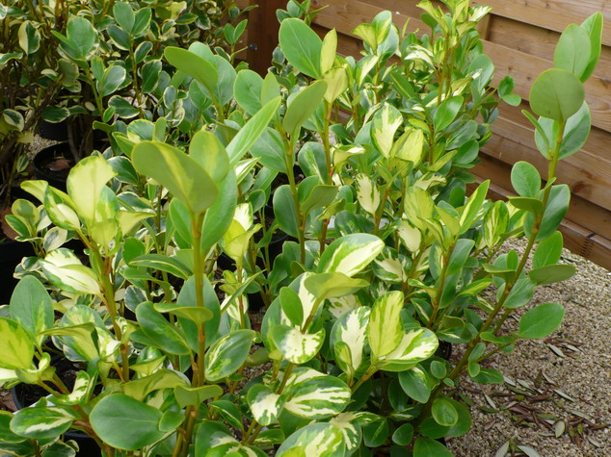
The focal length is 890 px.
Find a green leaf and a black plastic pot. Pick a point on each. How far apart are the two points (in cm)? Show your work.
Green leaf: pixel (220, 213), depth ≈ 84.0 cm
Black plastic pot: pixel (54, 165), depth ≈ 277.2 cm
Difference in the image plane ≈ 72.8 cm
Depth difference = 277.2 − 84.0 = 193.2 cm
Straight-line distance = √(difference in the image plane² + depth difference²) = √(72.8² + 193.2²) = 206.5 cm
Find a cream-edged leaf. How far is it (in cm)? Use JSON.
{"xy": [350, 254], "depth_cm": 94.7}
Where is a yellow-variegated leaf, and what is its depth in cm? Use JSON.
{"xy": [89, 186], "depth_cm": 93.8}
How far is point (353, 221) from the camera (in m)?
1.297
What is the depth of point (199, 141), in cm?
76.5
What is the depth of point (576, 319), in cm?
247.9
